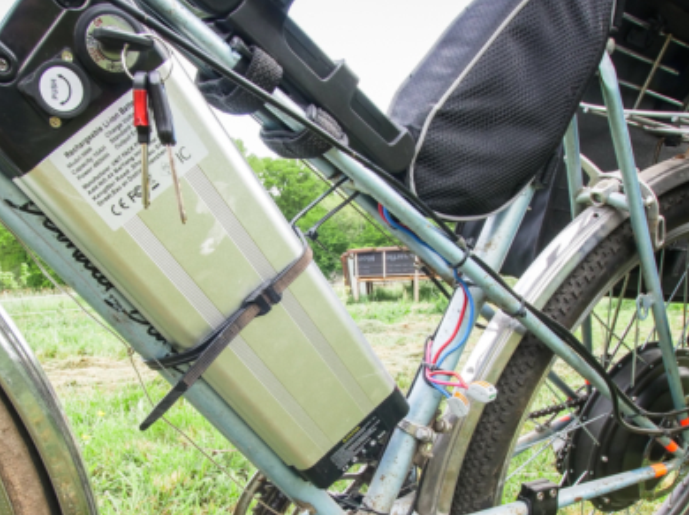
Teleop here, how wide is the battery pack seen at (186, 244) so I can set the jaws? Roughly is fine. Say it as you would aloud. four inches
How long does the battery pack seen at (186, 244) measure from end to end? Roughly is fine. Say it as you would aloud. fourteen inches
